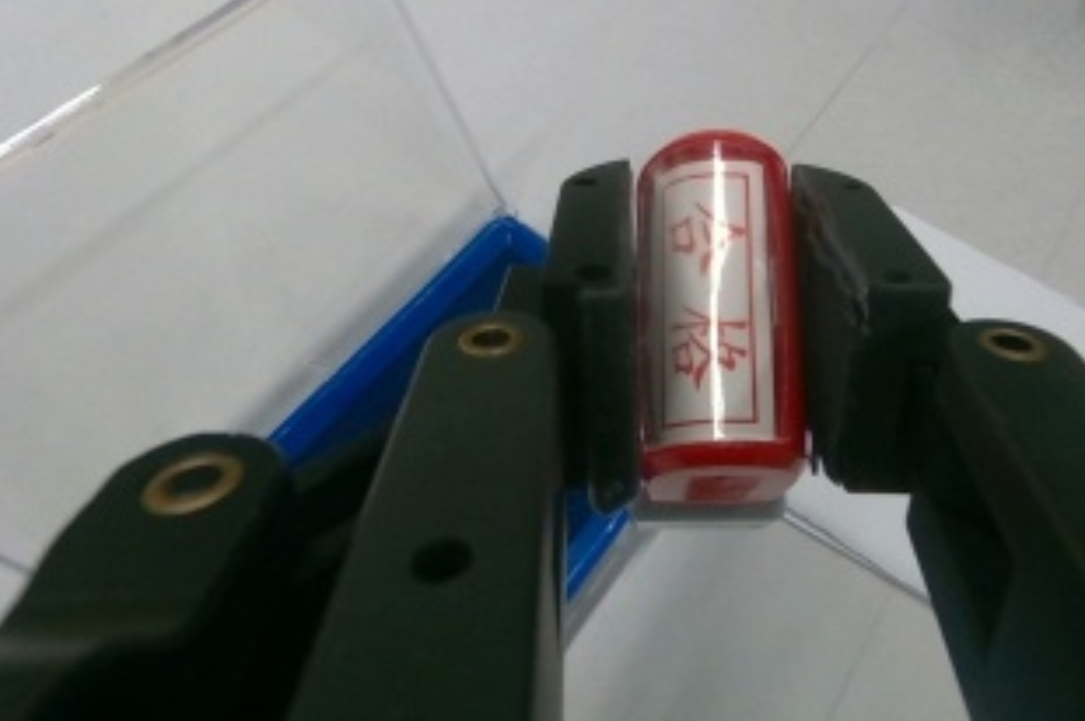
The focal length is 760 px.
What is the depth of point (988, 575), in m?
0.071
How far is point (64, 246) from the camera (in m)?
0.224
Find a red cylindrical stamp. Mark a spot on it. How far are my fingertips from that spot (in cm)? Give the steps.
Where the fingertips would meet: pixel (691, 268), depth ~ 10.8 cm
Red cylindrical stamp: pixel (715, 292), depth ~ 10.0 cm
Ahead = object depth - fingertip depth = 10.0 - 10.8 = -0.8 cm
Right of the fingertips ~ 0.3 cm
Down from the fingertips ~ 0.3 cm
Total distance = sqrt(ahead**2 + right**2 + down**2) = sqrt((-0.8)**2 + 0.3**2 + 0.3**2) = 0.9 cm
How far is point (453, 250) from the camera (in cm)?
23.4
